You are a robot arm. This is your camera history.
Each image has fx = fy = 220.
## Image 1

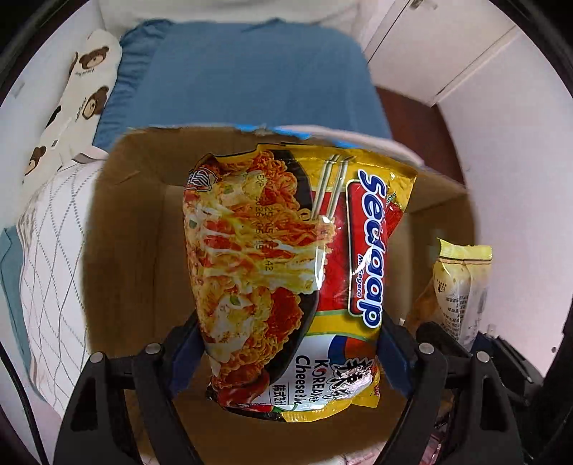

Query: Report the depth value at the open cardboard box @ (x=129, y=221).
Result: 137 millimetres
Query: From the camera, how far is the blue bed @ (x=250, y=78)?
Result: 633 millimetres
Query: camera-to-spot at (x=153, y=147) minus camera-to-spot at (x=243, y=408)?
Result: 35 millimetres
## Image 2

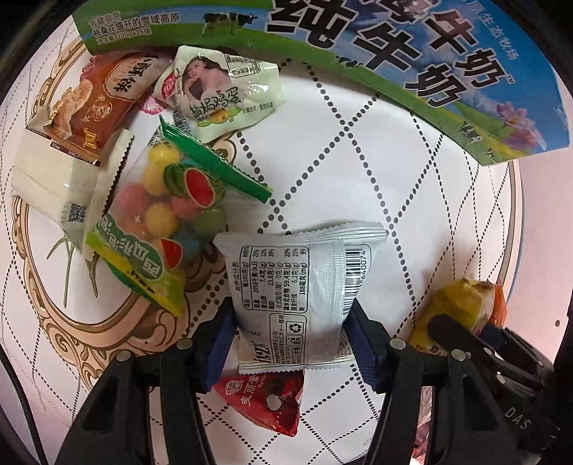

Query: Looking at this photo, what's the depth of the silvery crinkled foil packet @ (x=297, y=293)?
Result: 94 millimetres
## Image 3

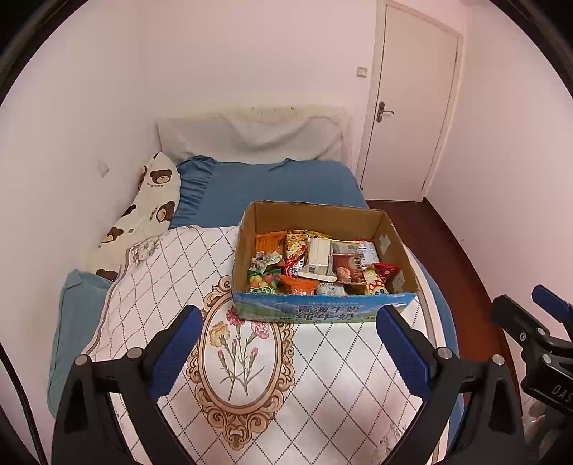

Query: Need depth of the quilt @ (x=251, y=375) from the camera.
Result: 340 millimetres
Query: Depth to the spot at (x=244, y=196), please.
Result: 1277 millimetres
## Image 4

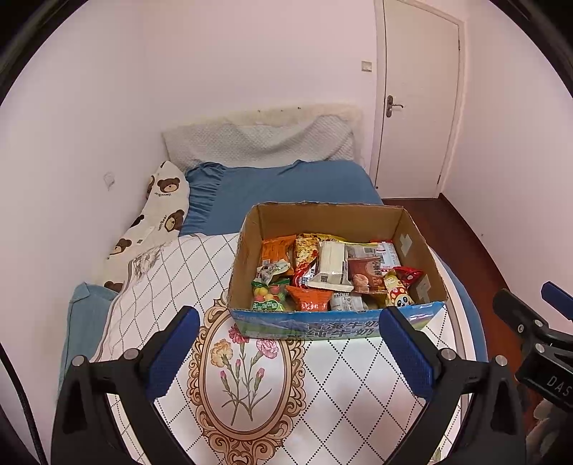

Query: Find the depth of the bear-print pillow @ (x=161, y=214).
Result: 1103 millimetres
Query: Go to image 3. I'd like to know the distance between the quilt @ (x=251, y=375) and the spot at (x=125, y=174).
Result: 1336 millimetres
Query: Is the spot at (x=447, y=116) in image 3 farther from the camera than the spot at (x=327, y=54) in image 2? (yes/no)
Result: Yes
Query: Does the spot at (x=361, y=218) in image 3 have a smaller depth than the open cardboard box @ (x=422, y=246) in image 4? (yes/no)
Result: No
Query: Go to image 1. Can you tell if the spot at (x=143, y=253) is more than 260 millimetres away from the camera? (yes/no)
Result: No
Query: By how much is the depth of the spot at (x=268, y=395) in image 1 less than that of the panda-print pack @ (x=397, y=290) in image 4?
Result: 258 millimetres
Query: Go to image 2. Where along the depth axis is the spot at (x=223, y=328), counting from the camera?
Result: 88 millimetres
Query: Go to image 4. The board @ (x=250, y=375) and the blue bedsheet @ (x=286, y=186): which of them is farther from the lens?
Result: The blue bedsheet
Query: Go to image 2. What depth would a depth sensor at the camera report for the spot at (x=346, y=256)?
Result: 93 millimetres
